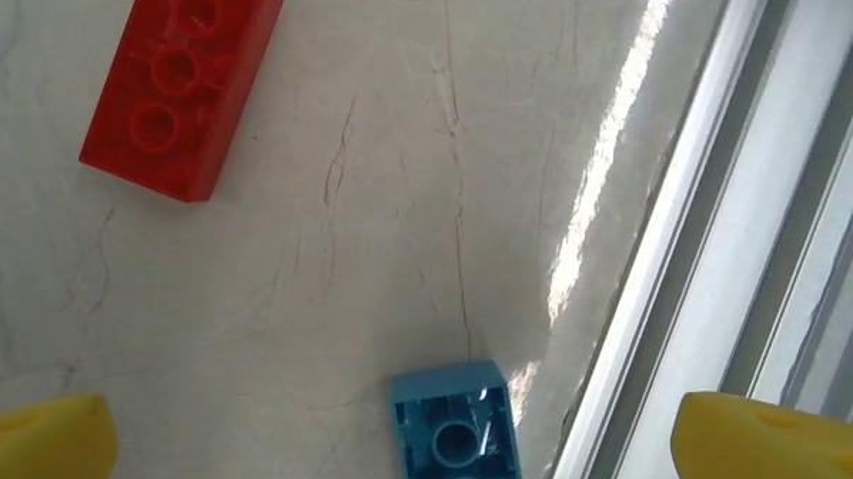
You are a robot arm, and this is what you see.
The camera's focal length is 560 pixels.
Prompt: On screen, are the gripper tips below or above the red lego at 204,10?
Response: In the photo, the gripper tips are below the red lego at 204,10.

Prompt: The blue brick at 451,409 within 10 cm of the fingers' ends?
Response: yes

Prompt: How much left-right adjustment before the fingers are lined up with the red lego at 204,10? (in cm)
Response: It's 5.0 cm left.

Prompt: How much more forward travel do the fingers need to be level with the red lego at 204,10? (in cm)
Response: 8.9 cm along the approach axis.

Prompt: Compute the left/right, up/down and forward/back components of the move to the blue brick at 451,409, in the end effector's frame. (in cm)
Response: It's 1.6 cm right, 4.1 cm down and 4.3 cm forward.

